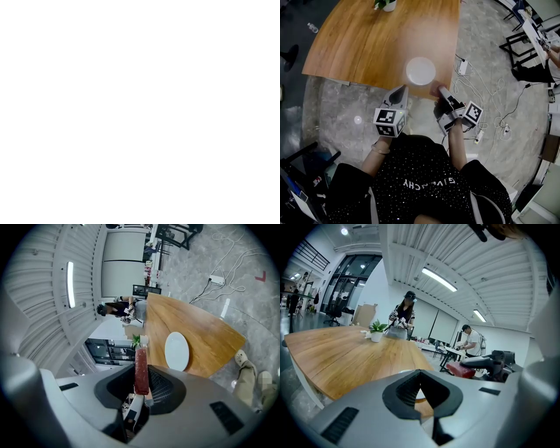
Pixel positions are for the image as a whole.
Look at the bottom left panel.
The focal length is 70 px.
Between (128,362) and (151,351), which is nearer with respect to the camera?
(151,351)

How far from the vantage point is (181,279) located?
1050 mm

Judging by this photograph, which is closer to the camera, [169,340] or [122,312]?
[169,340]

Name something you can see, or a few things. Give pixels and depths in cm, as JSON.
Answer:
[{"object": "plate", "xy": [177, 351], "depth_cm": 22.7}, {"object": "meat", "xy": [141, 368], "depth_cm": 9.5}]

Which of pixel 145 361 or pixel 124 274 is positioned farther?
pixel 124 274

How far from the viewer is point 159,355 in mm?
399

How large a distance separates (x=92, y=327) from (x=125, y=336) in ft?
6.15

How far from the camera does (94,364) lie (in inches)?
199.97

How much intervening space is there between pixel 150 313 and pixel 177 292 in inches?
46.63

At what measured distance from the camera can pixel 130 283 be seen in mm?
2562

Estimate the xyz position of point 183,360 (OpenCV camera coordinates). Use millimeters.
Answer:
(136, 86, 185)

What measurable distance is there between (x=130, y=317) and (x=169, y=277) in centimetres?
182.3

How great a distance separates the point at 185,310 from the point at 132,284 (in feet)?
10.83

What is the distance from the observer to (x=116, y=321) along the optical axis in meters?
3.38

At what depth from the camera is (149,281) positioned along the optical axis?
94.35 inches

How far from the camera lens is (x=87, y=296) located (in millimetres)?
2093

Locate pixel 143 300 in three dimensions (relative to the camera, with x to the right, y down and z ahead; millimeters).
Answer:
(38, -534, 991)

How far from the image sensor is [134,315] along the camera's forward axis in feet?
3.13
